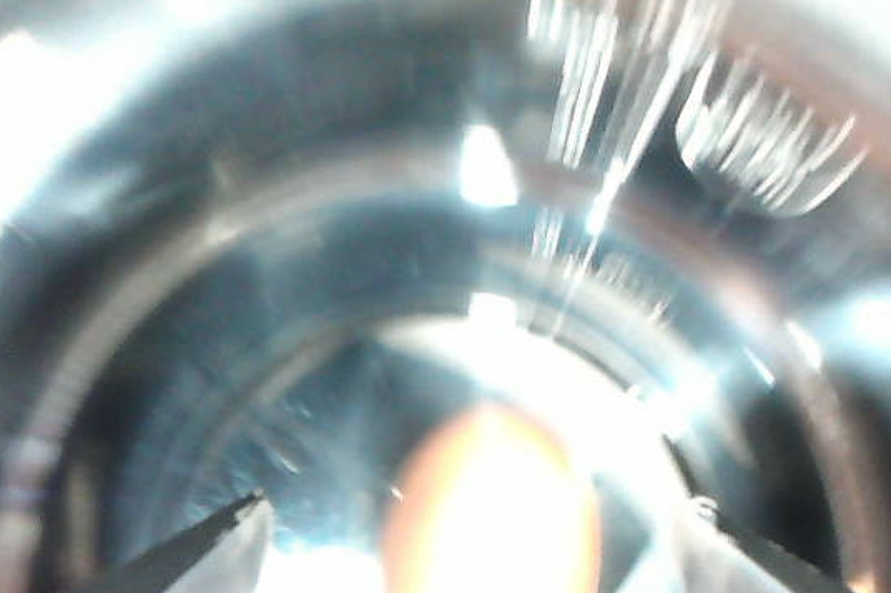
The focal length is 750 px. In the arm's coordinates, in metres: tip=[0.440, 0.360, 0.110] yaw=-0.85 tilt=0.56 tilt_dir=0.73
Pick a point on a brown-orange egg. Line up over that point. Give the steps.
Brown-orange egg: at (491, 553)
Going straight down, the gripper lands at: (482, 512)
Offset right in the picture ≈ 0.002 m
Offset up in the picture ≈ -0.010 m
Picture right, in the arm's axes = (cos(yaw), sin(yaw)) = (cos(-0.85), sin(-0.85)) = (0.660, -0.751)
Picture up, in the arm's axes = (-sin(yaw), cos(yaw)) = (0.751, 0.660)
Move = offset right × picture right + offset up × picture up = 0.002 × (0.660, -0.751) + (-0.010) × (0.751, 0.660) = (-0.006, -0.008) m
Goal = tip + move = (0.440, 0.360) + (-0.006, -0.008) = (0.434, 0.352) m
Distance to move = √((-0.006)² + (-0.008)²) = 0.010 m
Already lined up (within 0.02 m)? 0.010 < 0.02, so yes
